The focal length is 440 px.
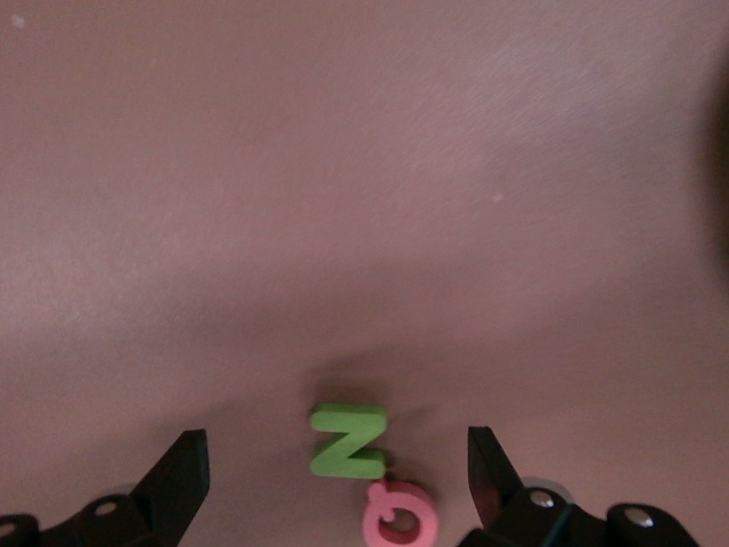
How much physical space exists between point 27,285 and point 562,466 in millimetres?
248

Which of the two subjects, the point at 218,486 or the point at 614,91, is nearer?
the point at 614,91

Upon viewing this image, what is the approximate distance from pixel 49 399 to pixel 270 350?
108 mm

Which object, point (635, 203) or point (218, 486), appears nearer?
point (635, 203)

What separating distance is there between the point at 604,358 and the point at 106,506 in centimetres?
17.9

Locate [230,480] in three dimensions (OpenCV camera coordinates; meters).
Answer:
(-0.062, 0.094, 0.200)

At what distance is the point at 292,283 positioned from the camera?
186mm

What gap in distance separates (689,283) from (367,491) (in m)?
0.161

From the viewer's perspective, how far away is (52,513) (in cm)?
20.8

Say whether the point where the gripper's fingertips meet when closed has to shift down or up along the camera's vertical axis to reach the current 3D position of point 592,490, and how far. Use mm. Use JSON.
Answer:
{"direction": "down", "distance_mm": 34}

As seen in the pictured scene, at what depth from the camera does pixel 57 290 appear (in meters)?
0.194

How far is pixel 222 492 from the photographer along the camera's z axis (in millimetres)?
201

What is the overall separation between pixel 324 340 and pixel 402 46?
12.3cm

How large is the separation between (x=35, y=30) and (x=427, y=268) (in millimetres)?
188

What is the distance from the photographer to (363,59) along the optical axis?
173mm

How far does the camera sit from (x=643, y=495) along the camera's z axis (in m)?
0.188

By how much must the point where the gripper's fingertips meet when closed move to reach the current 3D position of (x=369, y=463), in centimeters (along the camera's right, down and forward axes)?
(1.2, 1.9, 2.1)

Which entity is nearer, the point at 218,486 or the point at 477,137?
the point at 477,137

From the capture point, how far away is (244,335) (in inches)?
7.48

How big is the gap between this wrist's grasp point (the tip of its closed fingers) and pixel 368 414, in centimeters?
2.2

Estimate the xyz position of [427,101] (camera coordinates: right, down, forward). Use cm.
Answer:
(2.4, -6.8, 17.3)

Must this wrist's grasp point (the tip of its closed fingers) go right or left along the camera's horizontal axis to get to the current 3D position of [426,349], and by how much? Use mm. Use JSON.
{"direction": "right", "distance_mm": 36}

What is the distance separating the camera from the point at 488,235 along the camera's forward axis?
0.584 ft

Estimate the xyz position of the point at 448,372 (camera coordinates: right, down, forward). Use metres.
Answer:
(0.034, 0.041, 0.187)

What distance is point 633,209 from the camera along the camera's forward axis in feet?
0.568
